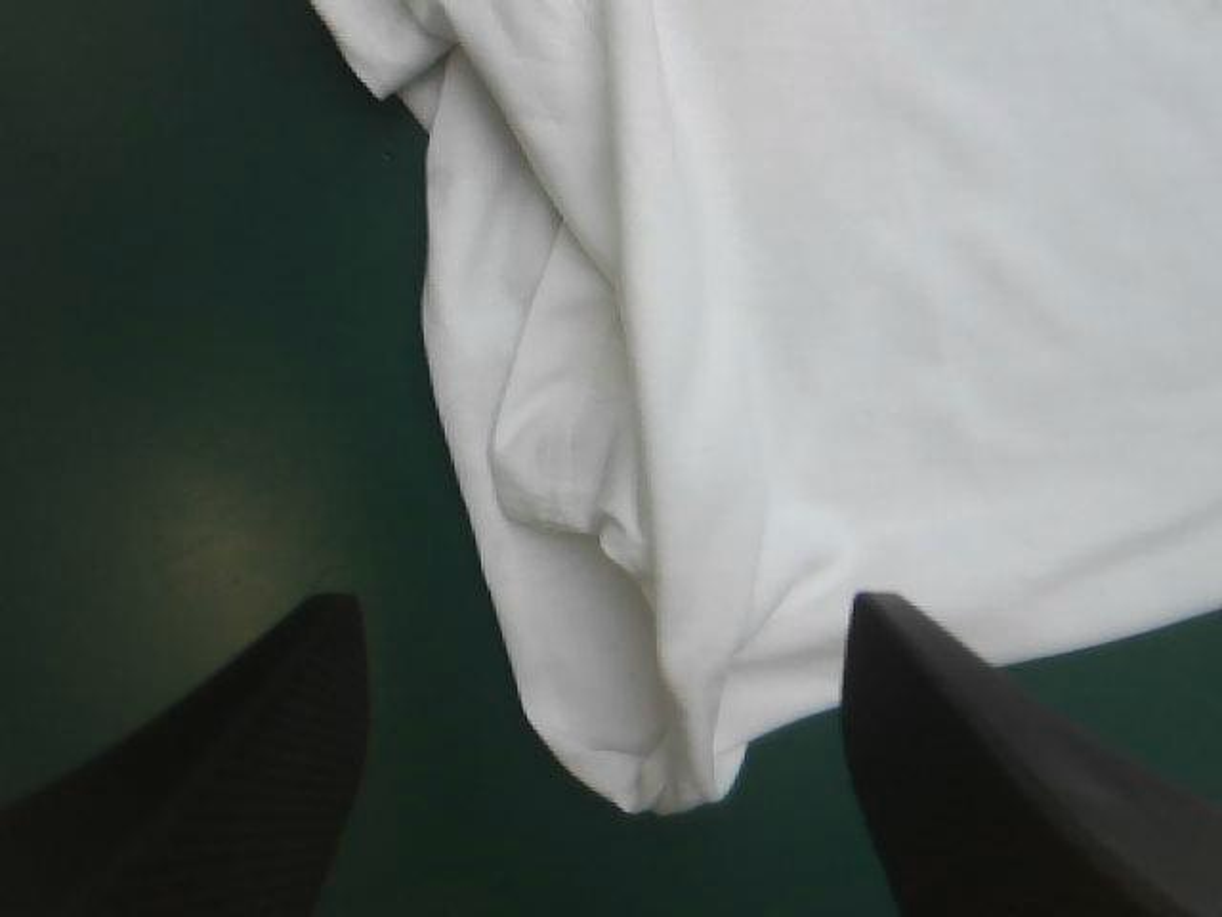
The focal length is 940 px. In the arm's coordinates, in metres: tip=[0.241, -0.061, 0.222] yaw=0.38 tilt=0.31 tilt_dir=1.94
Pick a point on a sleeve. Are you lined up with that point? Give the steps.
Sleeve: pixel (388, 48)
Where the gripper would land: (606, 505)
Gap right in the image ≈ -0.056 m
Gap up in the image ≈ 0.124 m
Image right, in the arm's axes = (cos(yaw), sin(yaw)) = (cos(0.38), sin(0.38)) = (0.929, 0.371)
Image up, in the arm's axes = (-sin(yaw), cos(yaw)) = (-0.371, 0.929)
Move = gap right · image right + gap up · image up = -0.056 · (0.929, 0.371) + 0.124 · (-0.371, 0.929) = (-0.098, 0.094) m
Goal = tip + move = (0.241, -0.061) + (-0.098, 0.094) = (0.143, 0.033) m
Distance to move = √((-0.098)² + 0.094²) = 0.136 m
Lined up (within 0.02 m)? 0.136 ≥ 0.02, so no
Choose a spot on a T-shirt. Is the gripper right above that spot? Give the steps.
T-shirt: pixel (825, 297)
Where the gripper would land: (606, 505)
Gap right in the image ≈ 0.063 m
Gap up in the image ≈ 0.055 m
Image right, in the arm's axes = (cos(yaw), sin(yaw)) = (cos(0.38), sin(0.38)) = (0.929, 0.371)
Image up, in the arm's axes = (-sin(yaw), cos(yaw)) = (-0.371, 0.929)
Move = gap right · image right + gap up · image up = 0.063 · (0.929, 0.371) + 0.055 · (-0.371, 0.929) = (0.038, 0.074) m
Goal = tip + move = (0.241, -0.061) + (0.038, 0.074) = (0.279, 0.013) m
Distance to move = √(0.038² + 0.074²) = 0.083 m
Lined up (within 0.02 m)? 0.083 ≥ 0.02, so no
